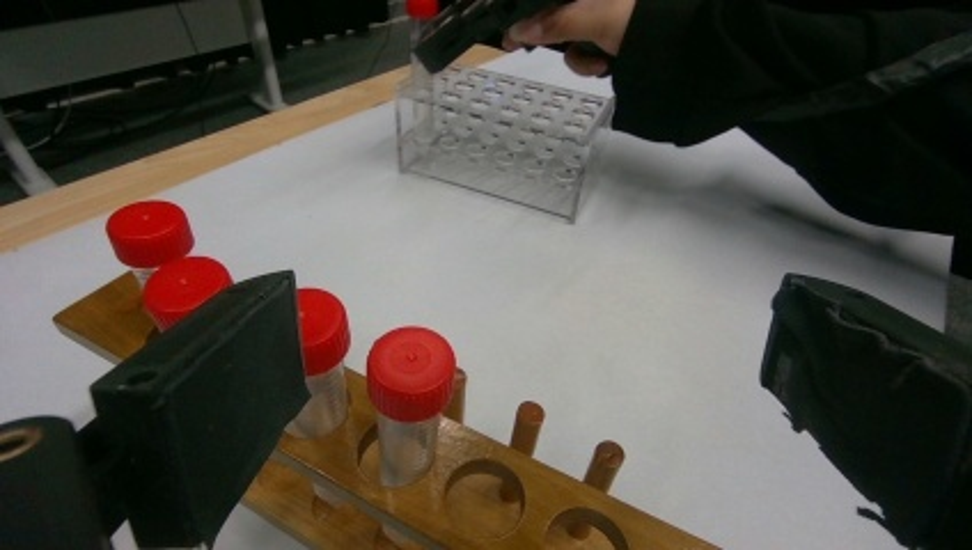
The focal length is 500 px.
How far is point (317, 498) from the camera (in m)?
0.20
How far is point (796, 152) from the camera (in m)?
0.34
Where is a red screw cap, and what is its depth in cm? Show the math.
Pixel: (326, 335)
Opposite edges: (320, 290), (328, 369)
Apparent size = √((328 − 320)² + (369 − 290)²) = 79 px
Physical size ≈ 2.0 cm
Depth = focal length × physical size / apparent size = 500 × 2.0 / 79 = 12.7 cm
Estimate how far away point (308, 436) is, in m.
0.15
